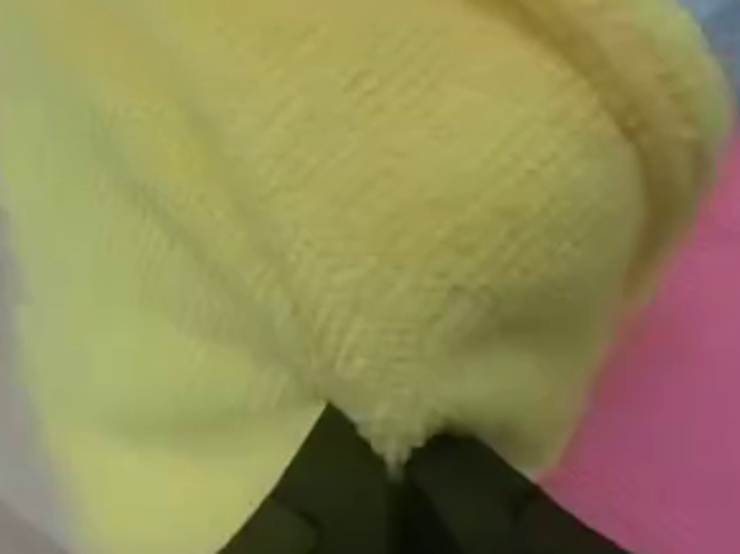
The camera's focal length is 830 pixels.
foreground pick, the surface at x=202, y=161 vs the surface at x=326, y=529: the surface at x=326, y=529
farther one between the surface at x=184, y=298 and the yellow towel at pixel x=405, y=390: the surface at x=184, y=298
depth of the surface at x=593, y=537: 6.8 centimeters
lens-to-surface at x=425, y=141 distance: 9.8 centimeters
